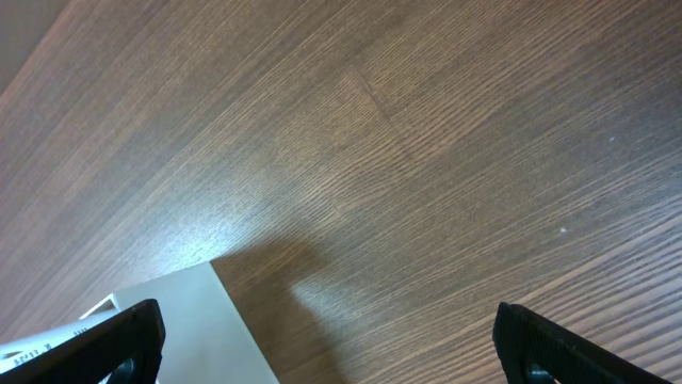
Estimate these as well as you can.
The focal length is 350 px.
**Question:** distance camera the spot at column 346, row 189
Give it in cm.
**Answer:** ~28.9 centimeters.

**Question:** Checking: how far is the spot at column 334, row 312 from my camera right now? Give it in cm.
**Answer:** ~29.7 centimeters.

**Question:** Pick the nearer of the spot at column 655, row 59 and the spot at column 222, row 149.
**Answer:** The spot at column 655, row 59.

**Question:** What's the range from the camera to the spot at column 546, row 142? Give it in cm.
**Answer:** ~24.1 centimeters.

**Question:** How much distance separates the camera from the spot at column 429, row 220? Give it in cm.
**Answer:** ~26.8 centimeters.

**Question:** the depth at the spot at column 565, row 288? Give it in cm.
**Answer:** ~24.0 centimeters.

